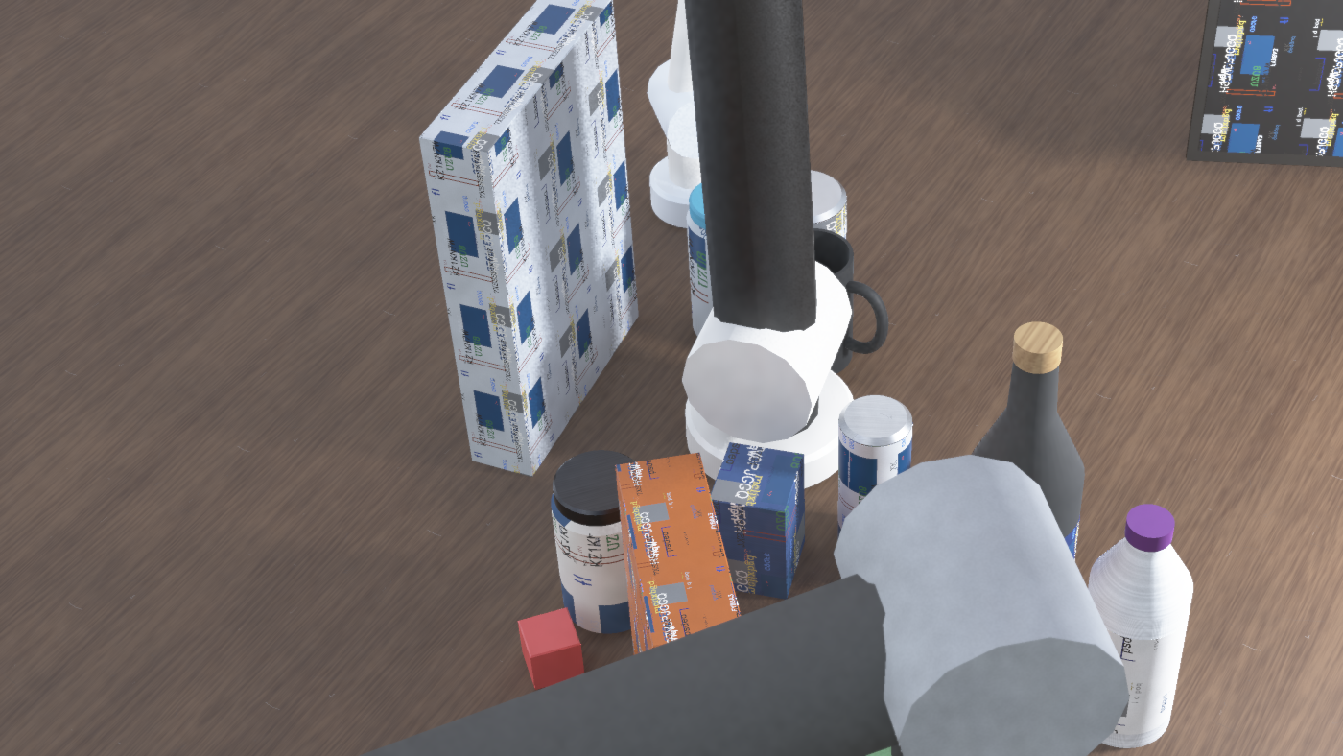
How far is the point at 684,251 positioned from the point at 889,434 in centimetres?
43.5

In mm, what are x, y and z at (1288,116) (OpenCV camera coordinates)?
(511, -216, 1674)

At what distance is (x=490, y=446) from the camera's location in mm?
1614

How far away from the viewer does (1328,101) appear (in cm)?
165.9

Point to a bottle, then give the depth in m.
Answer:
[1144,619], 1.303 m

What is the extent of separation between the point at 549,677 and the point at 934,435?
0.388m

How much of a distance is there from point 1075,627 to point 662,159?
1275 mm

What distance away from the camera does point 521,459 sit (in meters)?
1.608

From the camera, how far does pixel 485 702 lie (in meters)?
1.451

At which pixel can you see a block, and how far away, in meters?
[551, 648], 1.437 meters

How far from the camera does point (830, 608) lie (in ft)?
2.200

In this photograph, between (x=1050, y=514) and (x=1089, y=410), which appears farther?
(x=1089, y=410)

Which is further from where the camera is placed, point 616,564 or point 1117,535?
point 1117,535

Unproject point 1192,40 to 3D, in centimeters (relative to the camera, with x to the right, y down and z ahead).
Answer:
(52.3, -33.8, 203.1)

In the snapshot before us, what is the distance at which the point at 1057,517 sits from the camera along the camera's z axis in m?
1.318

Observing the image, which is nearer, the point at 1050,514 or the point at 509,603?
the point at 1050,514

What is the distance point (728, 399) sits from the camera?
1.544m

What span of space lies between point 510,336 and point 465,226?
10.0 centimetres

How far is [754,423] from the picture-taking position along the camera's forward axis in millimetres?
1552
